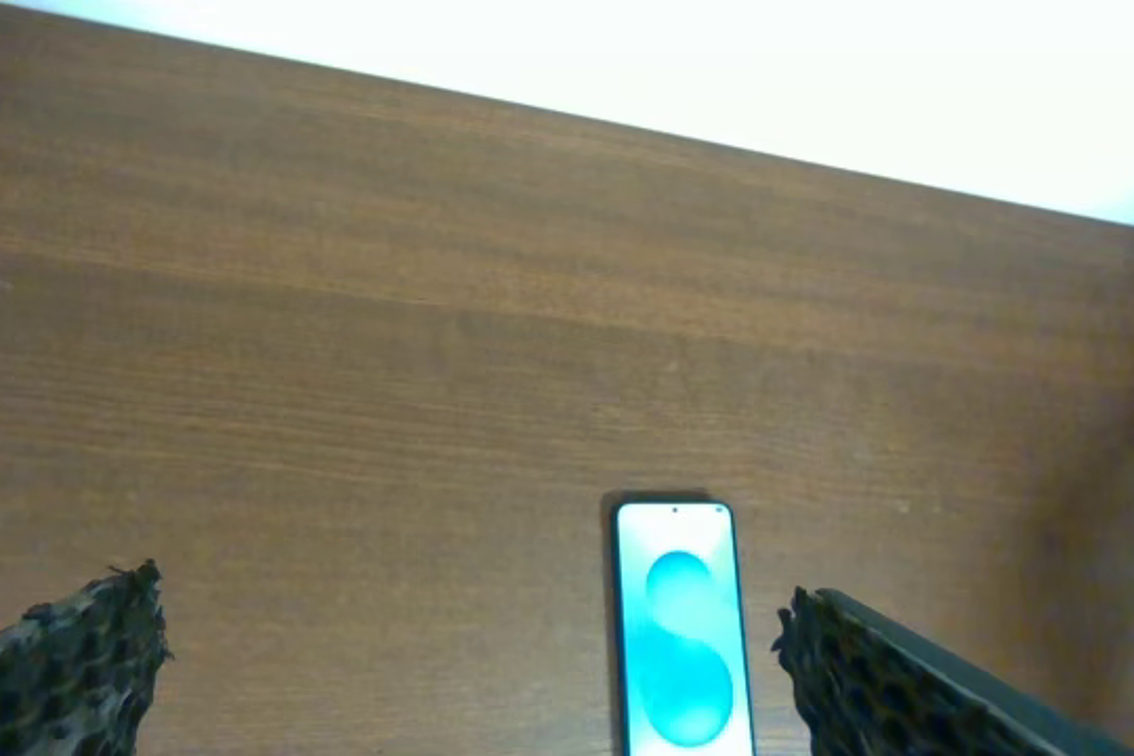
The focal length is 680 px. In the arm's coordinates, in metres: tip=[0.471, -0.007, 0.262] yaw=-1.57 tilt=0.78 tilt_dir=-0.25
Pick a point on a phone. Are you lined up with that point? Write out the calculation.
Phone: pixel (683, 685)
Spot straight below the gripper: (356, 595)
Offset right in the picture ≈ 0.179 m
Offset up in the picture ≈ -0.047 m
Picture right, in the arm's axes = (cos(yaw), sin(yaw)) = (cos(-1.57), sin(-1.57)) = (0.001, -1.000)
Picture up, in the arm's axes = (-sin(yaw), cos(yaw)) = (1.000, 0.001)
Move = offset right × picture right + offset up × picture up = 0.179 × (0.001, -1.000) + (-0.047) × (1.000, 0.001) = (-0.047, -0.179) m
New position = tip + move = (0.471, -0.007) + (-0.047, -0.179) = (0.424, -0.186) m
Length of the move = √((-0.047)² + (-0.179)²) = 0.185 m
Lined up (within 0.02 m)? 0.185 ≥ 0.02, so no
